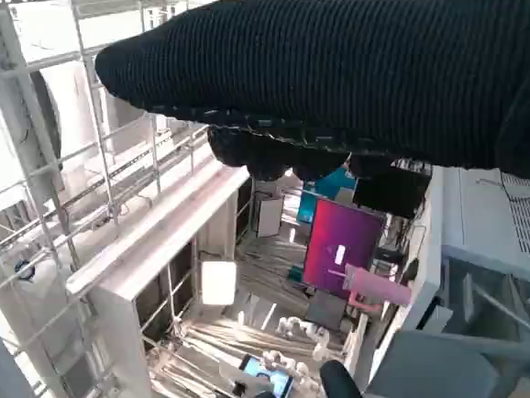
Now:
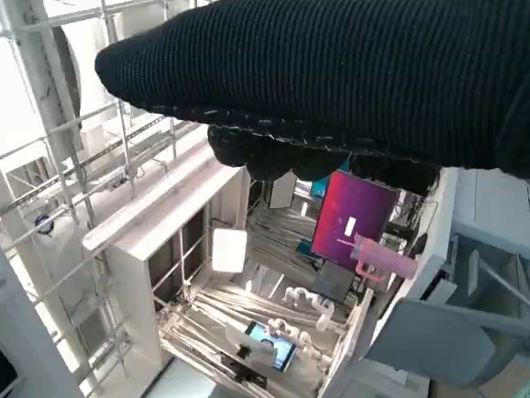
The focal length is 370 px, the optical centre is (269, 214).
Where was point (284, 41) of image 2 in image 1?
moved
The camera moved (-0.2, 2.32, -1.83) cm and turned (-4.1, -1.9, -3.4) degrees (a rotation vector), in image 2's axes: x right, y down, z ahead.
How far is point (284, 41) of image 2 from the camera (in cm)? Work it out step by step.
In image 1: it moved, so can't triangulate
Estimated depth: about 6.4 cm
